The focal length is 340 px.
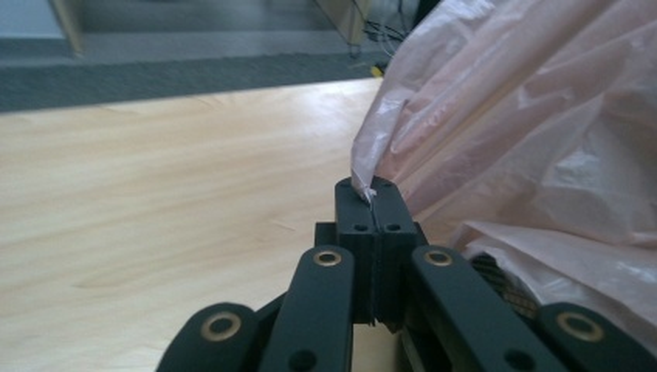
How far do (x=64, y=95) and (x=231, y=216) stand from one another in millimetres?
1172

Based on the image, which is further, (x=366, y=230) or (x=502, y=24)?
(x=502, y=24)

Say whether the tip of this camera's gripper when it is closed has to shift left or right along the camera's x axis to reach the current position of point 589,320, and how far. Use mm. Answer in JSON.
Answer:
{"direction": "right", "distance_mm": 34}

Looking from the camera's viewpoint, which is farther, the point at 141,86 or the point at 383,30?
the point at 383,30

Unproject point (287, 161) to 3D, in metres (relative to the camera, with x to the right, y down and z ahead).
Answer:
(-0.041, -0.024, 0.331)

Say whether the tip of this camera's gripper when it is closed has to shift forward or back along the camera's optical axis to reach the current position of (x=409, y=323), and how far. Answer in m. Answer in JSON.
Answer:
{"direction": "back", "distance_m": 0.037}

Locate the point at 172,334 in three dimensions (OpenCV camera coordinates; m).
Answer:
(-0.104, 0.098, 0.221)

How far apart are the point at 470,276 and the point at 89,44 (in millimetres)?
1627

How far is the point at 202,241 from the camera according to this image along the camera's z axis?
0.264 m

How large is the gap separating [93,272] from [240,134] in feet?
0.568

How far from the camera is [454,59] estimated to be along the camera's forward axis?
0.413ft

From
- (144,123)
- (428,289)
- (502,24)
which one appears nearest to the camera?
(428,289)

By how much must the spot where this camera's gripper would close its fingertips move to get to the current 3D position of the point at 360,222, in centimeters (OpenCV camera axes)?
(-0.2, 0.2, -2.6)

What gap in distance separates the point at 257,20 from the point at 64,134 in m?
1.531

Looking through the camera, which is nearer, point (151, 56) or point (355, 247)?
point (355, 247)

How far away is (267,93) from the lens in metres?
0.387

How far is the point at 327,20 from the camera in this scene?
1.778 m

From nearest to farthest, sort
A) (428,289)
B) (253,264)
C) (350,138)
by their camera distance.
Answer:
(428,289) → (253,264) → (350,138)

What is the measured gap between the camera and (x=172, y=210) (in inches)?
10.81

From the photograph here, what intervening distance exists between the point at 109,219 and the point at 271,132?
0.166 meters

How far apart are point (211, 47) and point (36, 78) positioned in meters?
0.612

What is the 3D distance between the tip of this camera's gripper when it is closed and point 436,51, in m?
0.066

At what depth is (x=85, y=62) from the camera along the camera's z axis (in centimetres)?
120.4

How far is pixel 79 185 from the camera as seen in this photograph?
10.67 inches

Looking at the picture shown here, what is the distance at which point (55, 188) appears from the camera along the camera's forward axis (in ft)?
0.871

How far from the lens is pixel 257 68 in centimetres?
139.7

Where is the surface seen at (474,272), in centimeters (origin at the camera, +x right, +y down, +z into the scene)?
(2.9, 1.7, 6.8)
